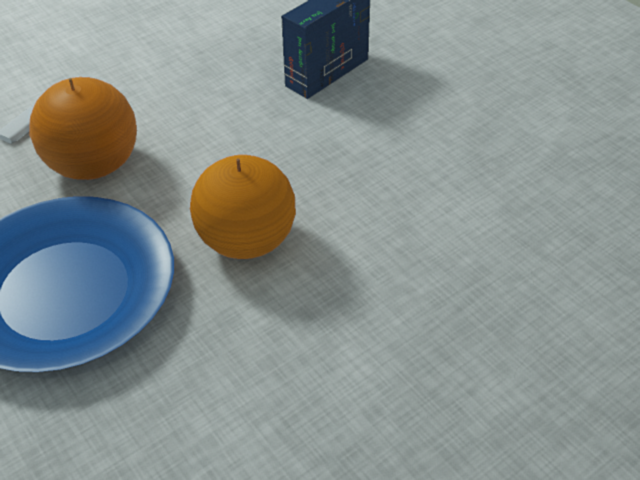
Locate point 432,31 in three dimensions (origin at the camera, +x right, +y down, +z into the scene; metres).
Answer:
(0.109, -0.202, 0.823)

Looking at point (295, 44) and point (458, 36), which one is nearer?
point (295, 44)

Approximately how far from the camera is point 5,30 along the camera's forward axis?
2.735 ft

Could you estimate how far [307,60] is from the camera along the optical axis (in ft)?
2.371

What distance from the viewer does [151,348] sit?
0.571 meters

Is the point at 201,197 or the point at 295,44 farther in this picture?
the point at 295,44

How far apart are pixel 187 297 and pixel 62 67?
12.31 inches

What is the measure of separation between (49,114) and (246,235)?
184 mm

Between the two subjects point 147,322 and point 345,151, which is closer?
point 147,322

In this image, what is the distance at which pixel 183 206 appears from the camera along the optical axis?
66.3 centimetres

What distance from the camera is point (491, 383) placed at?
0.549m

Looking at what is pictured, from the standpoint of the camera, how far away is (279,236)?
0.596 m

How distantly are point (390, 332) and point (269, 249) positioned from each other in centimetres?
10.4

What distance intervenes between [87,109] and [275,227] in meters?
0.174

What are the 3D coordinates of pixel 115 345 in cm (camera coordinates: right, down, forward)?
(-13.2, 6.8, 55.1)

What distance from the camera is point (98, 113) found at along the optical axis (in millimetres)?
636

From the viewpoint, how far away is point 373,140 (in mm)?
714

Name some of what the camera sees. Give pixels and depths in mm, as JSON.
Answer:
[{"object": "box", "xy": [323, 42], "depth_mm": 726}]
